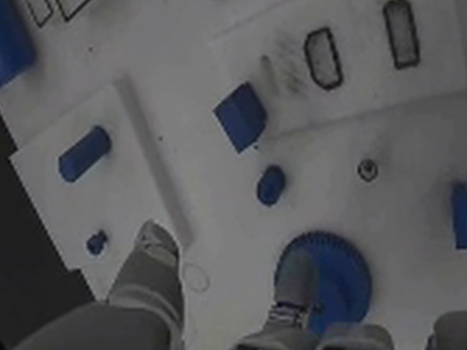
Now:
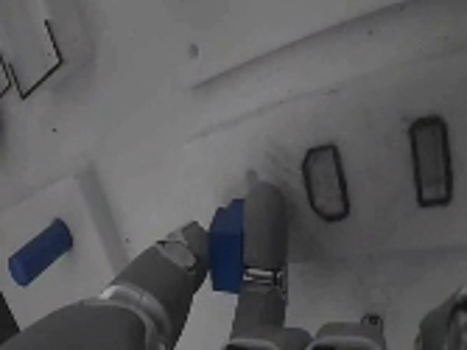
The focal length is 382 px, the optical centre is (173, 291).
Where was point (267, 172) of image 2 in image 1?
[276, 56]
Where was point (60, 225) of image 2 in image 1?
[98, 131]
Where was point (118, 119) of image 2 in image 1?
[150, 31]
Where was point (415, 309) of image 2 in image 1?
[403, 160]
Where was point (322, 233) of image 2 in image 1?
[323, 99]
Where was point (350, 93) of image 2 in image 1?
out of view
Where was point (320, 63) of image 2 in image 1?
out of view
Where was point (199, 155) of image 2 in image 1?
[222, 49]
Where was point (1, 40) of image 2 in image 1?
out of view
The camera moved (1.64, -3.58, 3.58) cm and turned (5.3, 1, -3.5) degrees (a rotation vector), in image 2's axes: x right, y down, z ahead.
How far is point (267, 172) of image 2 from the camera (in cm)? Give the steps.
Match in image 1: (276, 56)
Lens distortion: too large to triangulate
Depth by eye ≈ 13.9 cm
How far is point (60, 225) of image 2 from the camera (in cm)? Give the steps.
Match in image 1: (98, 131)
Lens distortion: too large to triangulate
Depth by eye ≈ 21.3 cm
